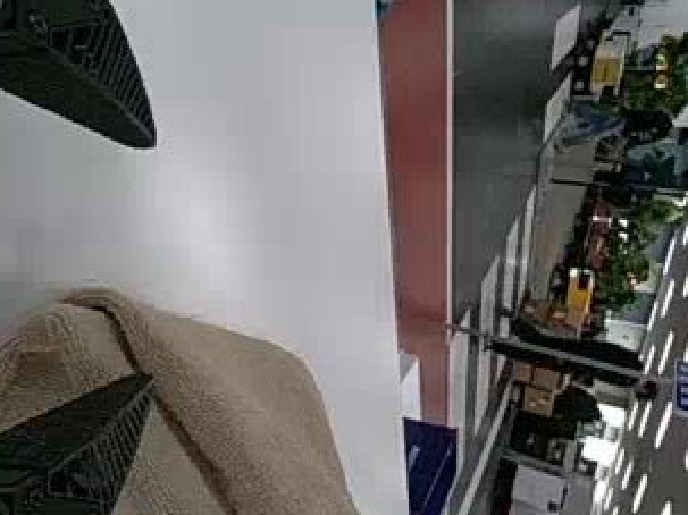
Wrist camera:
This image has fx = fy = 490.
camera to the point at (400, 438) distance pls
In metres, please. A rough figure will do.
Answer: ~0.76 metres
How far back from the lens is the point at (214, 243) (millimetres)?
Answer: ~331 millimetres
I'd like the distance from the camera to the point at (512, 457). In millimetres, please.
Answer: ~8183 millimetres
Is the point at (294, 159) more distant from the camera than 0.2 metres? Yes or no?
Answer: yes
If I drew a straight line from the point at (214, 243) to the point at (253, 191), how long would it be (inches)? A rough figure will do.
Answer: ~2 inches
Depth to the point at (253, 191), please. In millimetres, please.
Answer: ~355 millimetres
